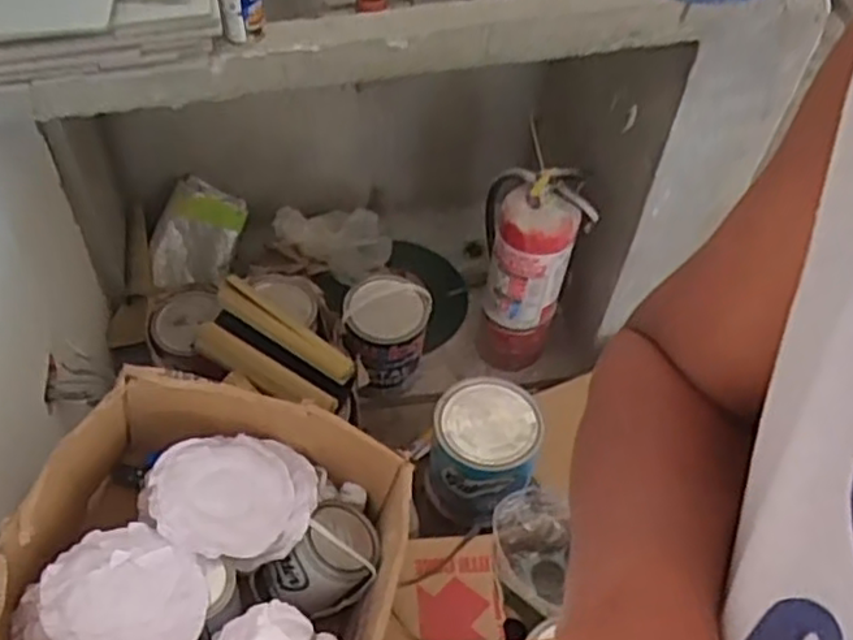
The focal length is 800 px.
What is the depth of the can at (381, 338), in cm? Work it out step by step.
Edges: (386, 274), (386, 390)
Actual span ≈ 23.0 cm
Apparent span = 390 - 274 = 116 px
Depth = focal length * actual span / apparent span = 800 * 23.0 / 116 = 158.6 cm
